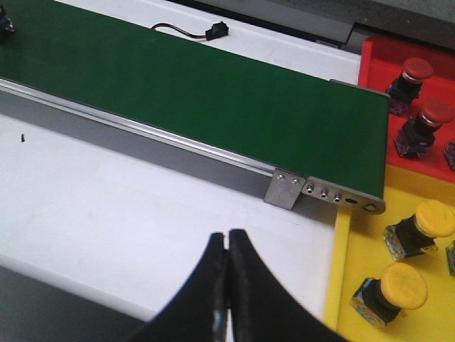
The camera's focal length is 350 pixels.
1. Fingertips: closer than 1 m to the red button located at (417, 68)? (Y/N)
Y
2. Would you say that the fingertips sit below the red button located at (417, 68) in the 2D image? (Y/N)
Y
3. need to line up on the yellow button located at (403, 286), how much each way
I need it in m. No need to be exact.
right: 0.14 m; down: 0.13 m
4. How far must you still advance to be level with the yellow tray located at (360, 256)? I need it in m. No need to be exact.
about 0.22 m
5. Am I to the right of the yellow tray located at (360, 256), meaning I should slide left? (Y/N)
N
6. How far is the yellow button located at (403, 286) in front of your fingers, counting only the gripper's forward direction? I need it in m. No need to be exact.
about 0.14 m
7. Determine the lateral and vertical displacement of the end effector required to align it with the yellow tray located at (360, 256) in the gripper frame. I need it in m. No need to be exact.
right: 0.14 m; down: 0.16 m
